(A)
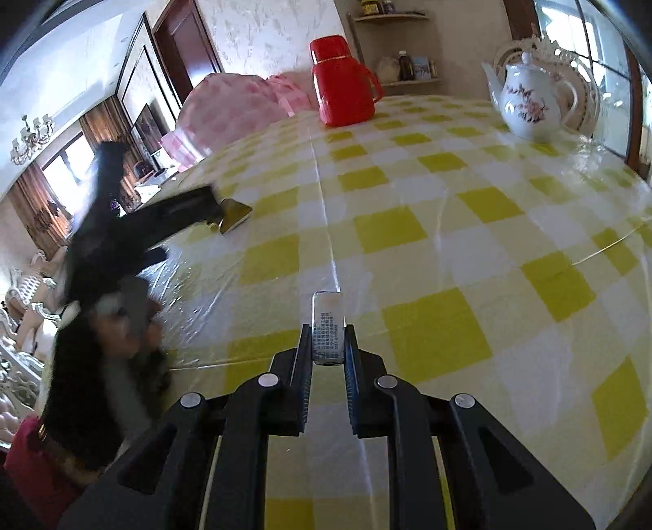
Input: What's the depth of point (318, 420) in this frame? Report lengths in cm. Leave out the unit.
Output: 12.0
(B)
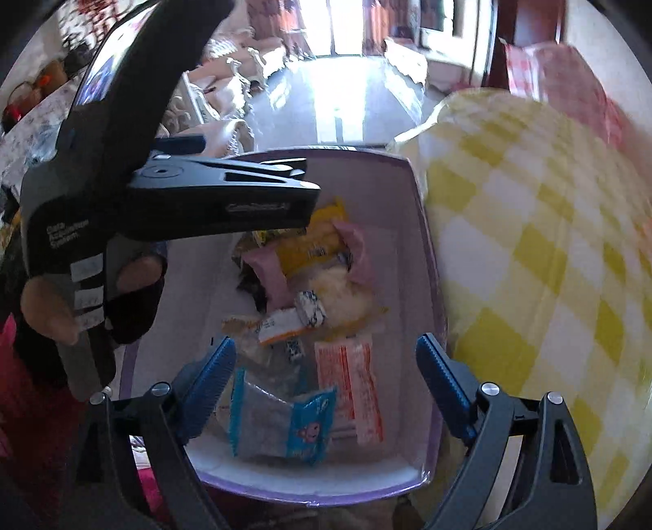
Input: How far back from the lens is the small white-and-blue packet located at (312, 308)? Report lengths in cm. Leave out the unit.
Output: 24.2
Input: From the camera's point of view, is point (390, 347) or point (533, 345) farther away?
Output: point (390, 347)
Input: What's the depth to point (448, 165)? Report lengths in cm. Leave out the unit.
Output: 22.7
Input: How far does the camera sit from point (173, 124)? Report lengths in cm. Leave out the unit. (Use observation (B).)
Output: 123.9
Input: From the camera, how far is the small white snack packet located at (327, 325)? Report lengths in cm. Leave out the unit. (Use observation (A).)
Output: 11.1
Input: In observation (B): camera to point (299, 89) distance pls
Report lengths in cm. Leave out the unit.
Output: 243.9
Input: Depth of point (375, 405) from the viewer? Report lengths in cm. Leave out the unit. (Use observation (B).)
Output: 19.2
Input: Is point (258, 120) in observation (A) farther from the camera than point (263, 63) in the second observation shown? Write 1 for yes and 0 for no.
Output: 0
